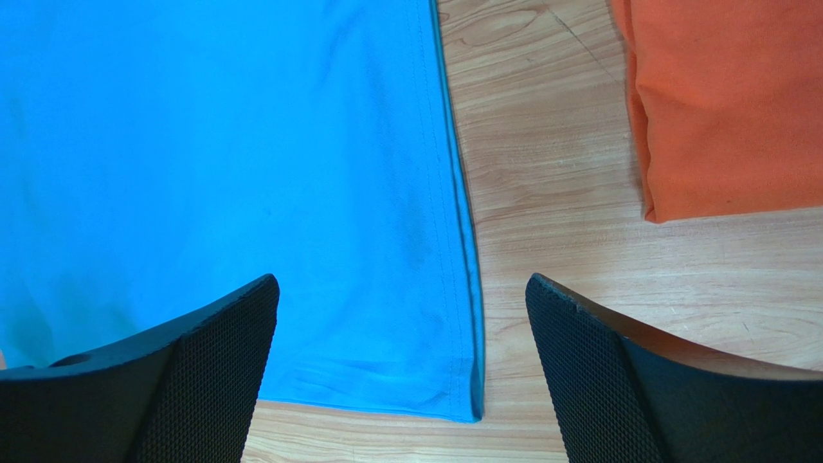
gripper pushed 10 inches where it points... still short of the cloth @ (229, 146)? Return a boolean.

False

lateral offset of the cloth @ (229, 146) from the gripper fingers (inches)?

5 inches to the left

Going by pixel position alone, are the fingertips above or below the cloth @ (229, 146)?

Below

